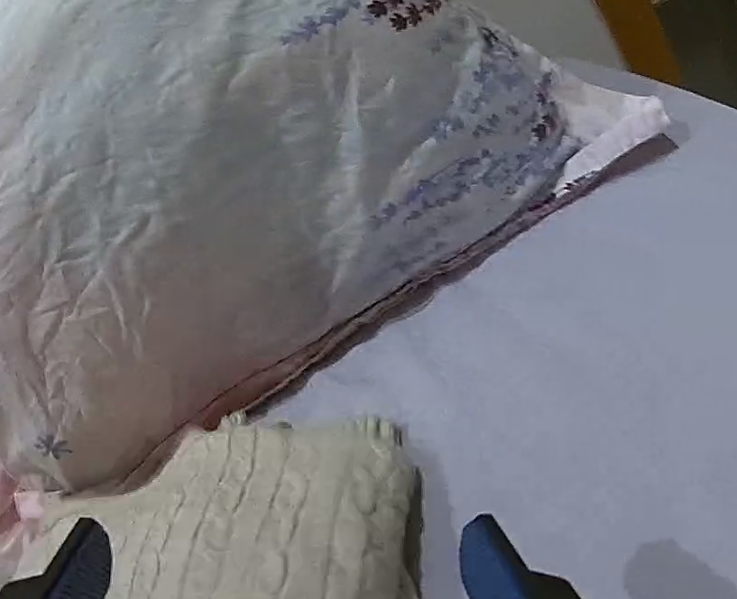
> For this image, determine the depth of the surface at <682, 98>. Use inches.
11.0
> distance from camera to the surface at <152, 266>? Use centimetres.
25.1
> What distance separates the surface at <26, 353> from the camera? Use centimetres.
26.2
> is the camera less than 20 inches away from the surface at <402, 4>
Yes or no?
yes
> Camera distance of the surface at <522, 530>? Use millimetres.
182
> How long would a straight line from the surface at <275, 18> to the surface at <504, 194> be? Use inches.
5.5
